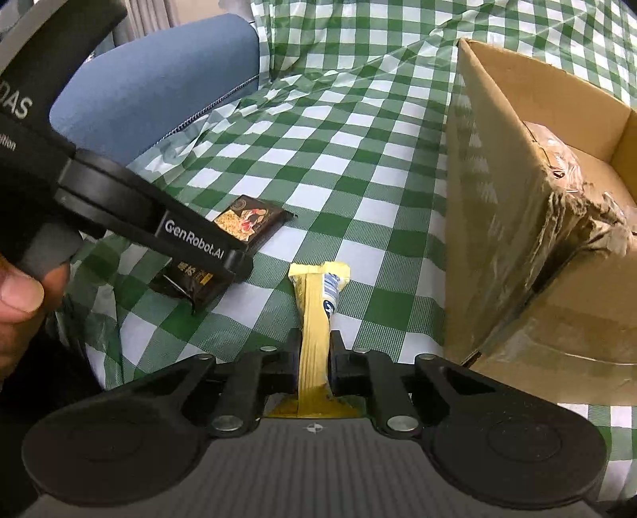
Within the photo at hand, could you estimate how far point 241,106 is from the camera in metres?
0.409

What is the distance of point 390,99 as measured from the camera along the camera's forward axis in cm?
37.7

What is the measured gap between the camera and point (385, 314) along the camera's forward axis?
18.4cm

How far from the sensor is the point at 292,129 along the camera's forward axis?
348 millimetres

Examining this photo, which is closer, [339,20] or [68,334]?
[68,334]

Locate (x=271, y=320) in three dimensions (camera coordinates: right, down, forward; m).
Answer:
(-0.027, 0.034, 0.185)

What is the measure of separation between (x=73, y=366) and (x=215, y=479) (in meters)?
0.211

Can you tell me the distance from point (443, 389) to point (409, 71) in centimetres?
50.3

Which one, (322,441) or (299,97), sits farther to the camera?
(299,97)

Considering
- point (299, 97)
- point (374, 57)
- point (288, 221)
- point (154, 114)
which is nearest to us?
point (288, 221)

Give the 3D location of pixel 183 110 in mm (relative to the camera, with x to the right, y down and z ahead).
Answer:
(-167, -198, 318)

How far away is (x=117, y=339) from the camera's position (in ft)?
0.575

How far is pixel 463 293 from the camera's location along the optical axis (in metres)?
0.145

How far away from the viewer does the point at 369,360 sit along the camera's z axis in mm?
90

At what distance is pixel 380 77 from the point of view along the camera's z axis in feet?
1.339

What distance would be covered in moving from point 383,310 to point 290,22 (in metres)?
0.517

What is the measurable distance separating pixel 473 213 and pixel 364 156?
0.588ft

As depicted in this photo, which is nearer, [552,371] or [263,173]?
[552,371]

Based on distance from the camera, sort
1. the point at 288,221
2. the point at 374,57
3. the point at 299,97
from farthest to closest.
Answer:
the point at 374,57 → the point at 299,97 → the point at 288,221

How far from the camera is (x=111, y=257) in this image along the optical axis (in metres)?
0.208

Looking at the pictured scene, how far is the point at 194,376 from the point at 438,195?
0.822 ft

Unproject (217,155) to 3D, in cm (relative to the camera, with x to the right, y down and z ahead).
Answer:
(-11.3, -12.9, 31.9)
